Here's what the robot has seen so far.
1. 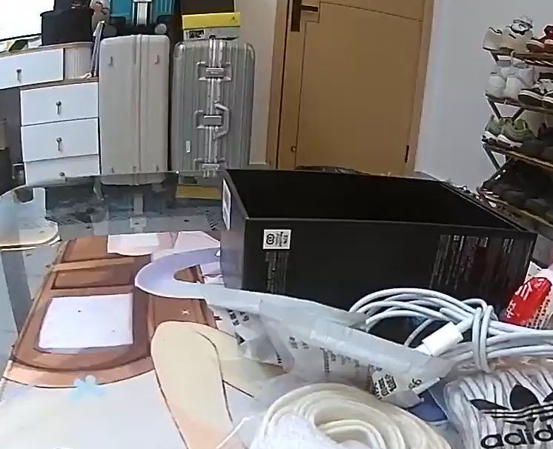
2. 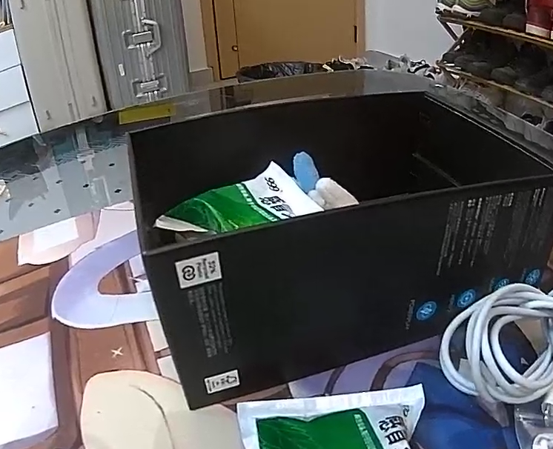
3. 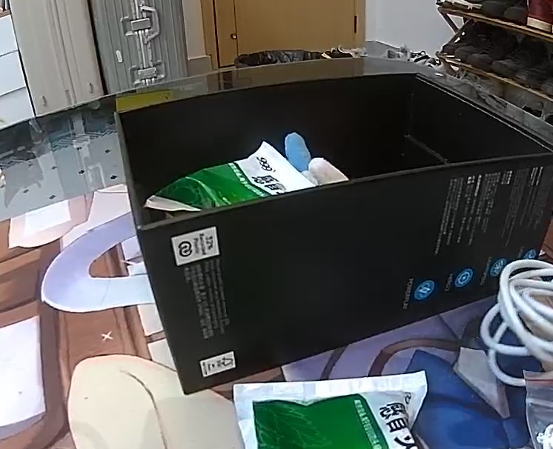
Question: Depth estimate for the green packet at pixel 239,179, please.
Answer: Approx. 0.2 m

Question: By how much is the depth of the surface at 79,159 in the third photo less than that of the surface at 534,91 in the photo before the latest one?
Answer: 1.0 m

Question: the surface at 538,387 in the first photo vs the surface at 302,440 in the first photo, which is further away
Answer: The surface at 538,387 in the first photo

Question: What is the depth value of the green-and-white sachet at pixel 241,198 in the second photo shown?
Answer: Approx. 0.2 m

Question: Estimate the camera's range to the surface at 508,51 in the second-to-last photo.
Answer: Approx. 1.5 m

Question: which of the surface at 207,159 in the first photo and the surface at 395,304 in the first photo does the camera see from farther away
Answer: The surface at 207,159 in the first photo

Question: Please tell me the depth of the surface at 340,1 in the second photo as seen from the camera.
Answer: Approx. 2.4 m

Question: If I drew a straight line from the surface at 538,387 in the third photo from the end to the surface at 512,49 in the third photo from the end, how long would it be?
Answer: Approx. 1.8 m

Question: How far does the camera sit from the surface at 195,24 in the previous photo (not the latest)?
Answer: Approx. 2.2 m

